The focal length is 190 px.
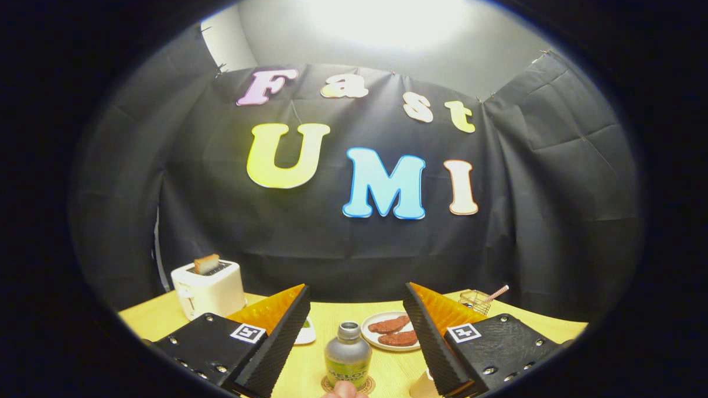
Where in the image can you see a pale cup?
[423,390]

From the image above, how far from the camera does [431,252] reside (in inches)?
26.30

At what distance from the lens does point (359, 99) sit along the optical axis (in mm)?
788

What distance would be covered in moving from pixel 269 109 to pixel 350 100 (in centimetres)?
36.5

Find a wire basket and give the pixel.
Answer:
(475, 298)

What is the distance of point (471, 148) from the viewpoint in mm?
839

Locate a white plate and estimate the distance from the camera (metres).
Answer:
(370,338), 0.313 metres

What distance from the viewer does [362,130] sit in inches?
29.14

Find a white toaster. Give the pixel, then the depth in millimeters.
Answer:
(207, 288), 252 millimeters

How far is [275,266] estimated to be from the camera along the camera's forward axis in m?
0.57

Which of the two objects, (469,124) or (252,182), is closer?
(252,182)

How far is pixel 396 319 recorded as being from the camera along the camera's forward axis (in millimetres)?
395

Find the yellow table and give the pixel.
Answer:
(154, 318)

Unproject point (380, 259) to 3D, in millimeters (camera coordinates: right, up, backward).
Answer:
(93, -241, -633)

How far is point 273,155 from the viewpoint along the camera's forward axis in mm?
650

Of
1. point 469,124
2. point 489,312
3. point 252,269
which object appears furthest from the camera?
point 469,124

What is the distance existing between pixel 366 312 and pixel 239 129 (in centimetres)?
91.6

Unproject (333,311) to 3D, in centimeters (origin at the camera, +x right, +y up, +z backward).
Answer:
(-6.5, -38.8, -48.3)

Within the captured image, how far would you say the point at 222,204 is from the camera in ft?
1.91

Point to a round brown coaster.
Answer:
[369,385]

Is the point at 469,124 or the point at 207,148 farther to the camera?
the point at 469,124

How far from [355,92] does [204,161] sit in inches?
30.13

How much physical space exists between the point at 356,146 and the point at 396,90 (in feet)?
1.64
